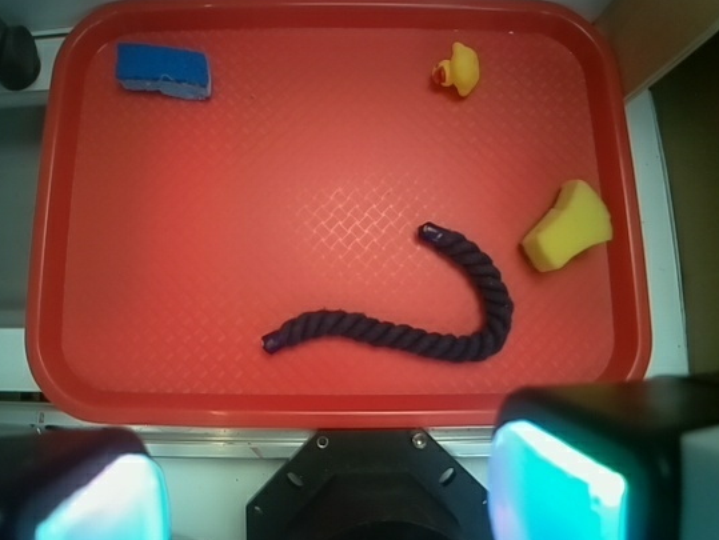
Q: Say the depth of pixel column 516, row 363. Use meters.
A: It's 0.300 m away.
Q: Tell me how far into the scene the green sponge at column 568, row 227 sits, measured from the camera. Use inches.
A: Roughly 11.8 in from the viewpoint.
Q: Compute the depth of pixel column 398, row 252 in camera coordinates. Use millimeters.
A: Roughly 305 mm from the viewpoint.
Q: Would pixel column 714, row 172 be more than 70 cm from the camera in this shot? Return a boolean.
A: false
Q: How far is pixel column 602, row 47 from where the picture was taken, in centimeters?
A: Maybe 33.0 cm.
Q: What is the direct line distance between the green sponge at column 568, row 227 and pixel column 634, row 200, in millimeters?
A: 57 mm
